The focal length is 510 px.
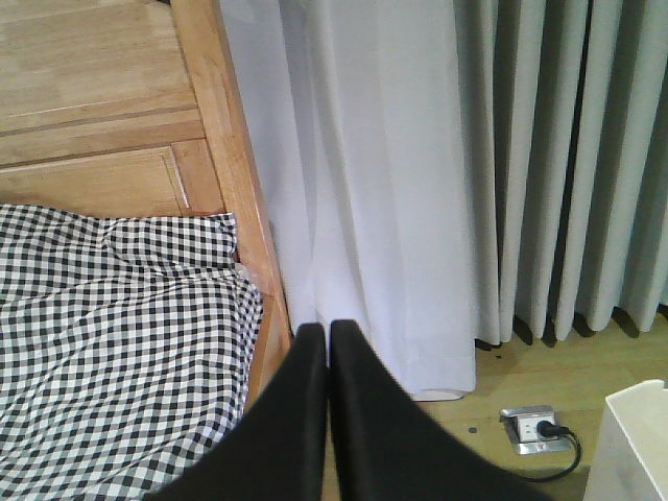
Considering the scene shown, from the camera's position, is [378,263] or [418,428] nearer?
[418,428]

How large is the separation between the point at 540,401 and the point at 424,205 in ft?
1.911

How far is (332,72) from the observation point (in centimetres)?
90.5

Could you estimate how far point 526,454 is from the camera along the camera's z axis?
3.681 ft

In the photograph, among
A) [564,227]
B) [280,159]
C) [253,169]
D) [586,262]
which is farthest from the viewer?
[586,262]

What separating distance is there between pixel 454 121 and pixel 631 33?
402 mm

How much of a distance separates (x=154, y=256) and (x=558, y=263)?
933 mm

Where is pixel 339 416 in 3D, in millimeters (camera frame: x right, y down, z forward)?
(3, 33, 90)

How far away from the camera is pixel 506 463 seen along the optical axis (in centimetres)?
110.8

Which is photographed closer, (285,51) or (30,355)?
(30,355)

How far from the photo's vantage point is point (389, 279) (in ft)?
3.566

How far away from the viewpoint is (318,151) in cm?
101.9

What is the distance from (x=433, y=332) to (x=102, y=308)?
0.684 metres

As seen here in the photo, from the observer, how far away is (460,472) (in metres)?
0.063

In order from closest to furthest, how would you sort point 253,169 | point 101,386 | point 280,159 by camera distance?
point 101,386
point 253,169
point 280,159

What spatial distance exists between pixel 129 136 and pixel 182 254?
0.737 ft

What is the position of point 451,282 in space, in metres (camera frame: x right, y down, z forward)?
(0.272, 0.116, 1.101)

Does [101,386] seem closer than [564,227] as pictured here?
Yes

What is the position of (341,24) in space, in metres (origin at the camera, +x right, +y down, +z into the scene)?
(0.031, -0.350, 0.893)

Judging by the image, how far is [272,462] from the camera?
66 millimetres

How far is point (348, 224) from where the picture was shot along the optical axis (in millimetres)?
1031

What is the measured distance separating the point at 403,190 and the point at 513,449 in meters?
0.619

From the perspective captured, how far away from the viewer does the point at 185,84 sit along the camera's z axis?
85.8 cm
